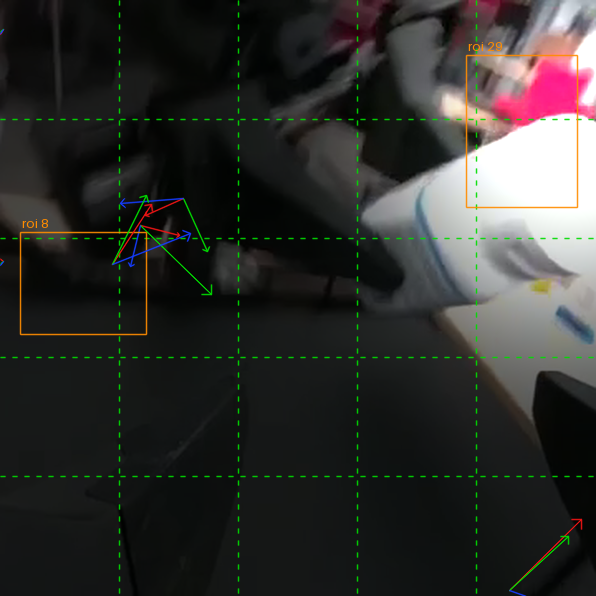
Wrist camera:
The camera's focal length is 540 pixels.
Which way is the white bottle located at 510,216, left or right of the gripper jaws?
right
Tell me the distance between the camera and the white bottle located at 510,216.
13.9 cm
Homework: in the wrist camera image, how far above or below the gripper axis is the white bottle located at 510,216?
up 2.7 cm
